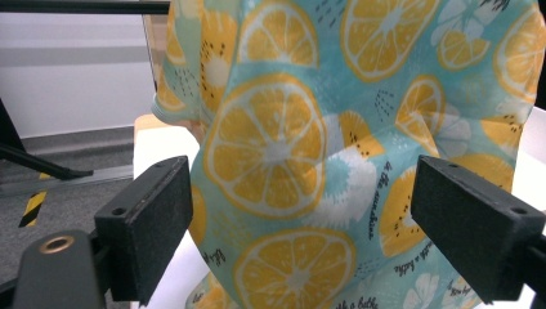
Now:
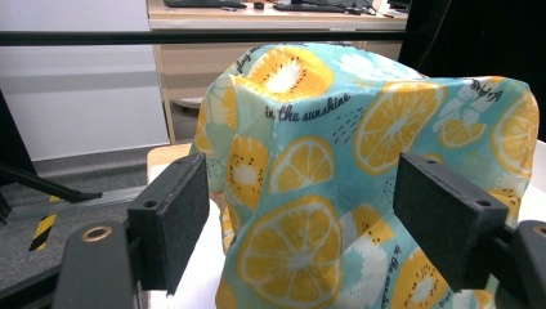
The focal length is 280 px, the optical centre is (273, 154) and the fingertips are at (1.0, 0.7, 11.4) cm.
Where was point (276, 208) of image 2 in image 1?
[246, 81]
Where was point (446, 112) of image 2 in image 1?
[446, 17]
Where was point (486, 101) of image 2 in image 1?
[491, 9]
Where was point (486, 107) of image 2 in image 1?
[490, 18]
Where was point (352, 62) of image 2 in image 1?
out of view
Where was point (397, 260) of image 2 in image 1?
[387, 177]
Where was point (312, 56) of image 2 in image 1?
out of view
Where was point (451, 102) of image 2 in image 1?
[452, 1]
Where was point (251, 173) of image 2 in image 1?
[224, 68]
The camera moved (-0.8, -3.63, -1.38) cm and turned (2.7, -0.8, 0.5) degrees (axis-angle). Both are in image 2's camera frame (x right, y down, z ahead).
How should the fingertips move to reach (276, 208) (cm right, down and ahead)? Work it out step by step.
Match in image 1: (246, 81)
Lens distortion: small
With the camera's turn undone = (246, 81) rotated by (-2.7, 0.8, -0.5) degrees = (250, 95)
Parallax in y = 95 − 208 = -113 px
Pixels from centre = 95 − 154 = -59 px
Depth = (focal length × move down − pixels from centre × move ahead) / parallax = (280 × (-3.63) − (-59) × (-1.38)) / (-113) = (-1016.4 − 81.42) / (-113) = -1097.82 / (-113) = 9.7 cm
Right of the camera = (x − centre x) × depth / focal length = (276 − 273) × 9.7 / 280 = 0.1 cm
Down from the camera = (y − centre y) × depth / focal length = (208 − 154) × 9.7 / 280 = 1.9 cm
From the fingertips = (right, down, depth) − fingertips = (0.1, 1.9, 9.7) − (1.0, 0.7, 11.4) = (-0.9, 1.2, -1.7) cm
Between the fingers? yes
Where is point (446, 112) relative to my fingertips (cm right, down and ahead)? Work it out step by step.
Match in image 1: (446, 17)
Lens distortion: small
With the camera's turn undone = (446, 17) rotated by (-2.7, 0.8, -0.5) degrees = (446, 30)
Parallax in y = 30 − 112 = -82 px
Pixels from centre = 30 − 154 = -124 px
Depth = (focal length × move down − pixels from centre × move ahead) / parallax = (280 × (-3.63) − (-124) × (-1.38)) / (-82) = (-1016.4 − 171.12) / (-82) = -1187.52 / (-82) = 14.5 cm
Right of the camera = (x − centre x) × depth / focal length = (446 − 273) × 14.5 / 280 = 9.0 cm
Down from the camera = (y − centre y) × depth / focal length = (112 − 154) × 14.5 / 280 = -2.2 cm
From the fingertips = (right, down, depth) − fingertips = (9.0, -2.2, 14.5) − (1.0, 0.7, 11.4) = (8.0, -2.9, 3.1) cm
Between the fingers? no
